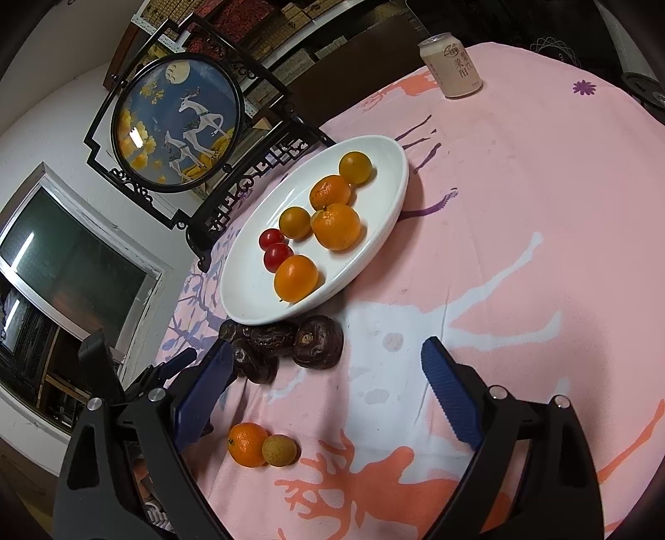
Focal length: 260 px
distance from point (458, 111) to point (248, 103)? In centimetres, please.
115.7 centimetres

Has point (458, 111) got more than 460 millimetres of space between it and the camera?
no

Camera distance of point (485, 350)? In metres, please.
0.111 metres

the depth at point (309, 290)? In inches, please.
8.2 inches

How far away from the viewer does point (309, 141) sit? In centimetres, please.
47.6 centimetres

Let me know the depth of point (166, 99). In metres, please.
0.346 metres

